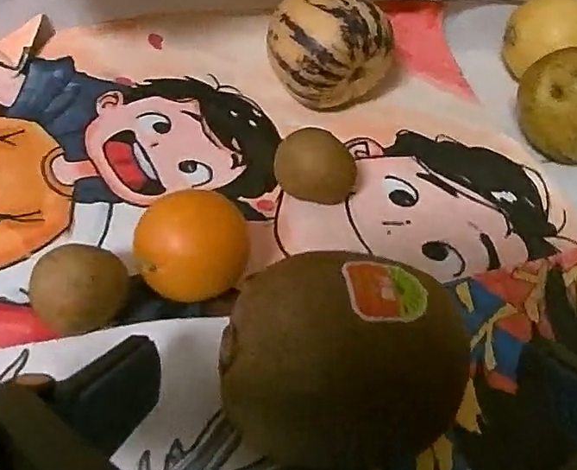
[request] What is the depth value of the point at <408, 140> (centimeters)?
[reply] 27.2cm.
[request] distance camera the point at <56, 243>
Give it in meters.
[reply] 0.203m.
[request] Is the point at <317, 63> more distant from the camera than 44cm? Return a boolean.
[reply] False
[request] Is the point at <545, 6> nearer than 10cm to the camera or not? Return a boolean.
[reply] False
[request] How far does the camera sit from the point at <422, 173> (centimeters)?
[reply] 25.8cm.
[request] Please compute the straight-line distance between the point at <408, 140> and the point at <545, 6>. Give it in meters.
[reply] 0.107m.
